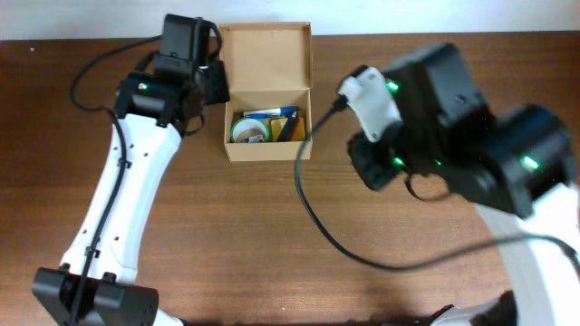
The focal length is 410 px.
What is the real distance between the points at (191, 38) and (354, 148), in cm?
24.6
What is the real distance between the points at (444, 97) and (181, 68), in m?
0.318
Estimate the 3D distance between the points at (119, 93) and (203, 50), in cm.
12.2
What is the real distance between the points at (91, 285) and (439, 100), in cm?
41.5
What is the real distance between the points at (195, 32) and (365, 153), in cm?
26.2
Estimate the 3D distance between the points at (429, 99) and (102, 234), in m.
0.341
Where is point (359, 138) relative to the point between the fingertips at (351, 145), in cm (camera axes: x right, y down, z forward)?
-0.3, -0.5, -8.6
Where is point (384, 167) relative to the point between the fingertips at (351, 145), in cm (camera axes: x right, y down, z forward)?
2.5, 3.0, -9.4
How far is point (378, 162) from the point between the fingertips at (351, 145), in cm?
10.3
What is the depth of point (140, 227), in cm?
45.3
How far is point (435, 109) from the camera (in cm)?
36.4
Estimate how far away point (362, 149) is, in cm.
46.7
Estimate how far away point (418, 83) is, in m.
0.366
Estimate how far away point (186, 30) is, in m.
0.503
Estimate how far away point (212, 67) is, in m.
0.638
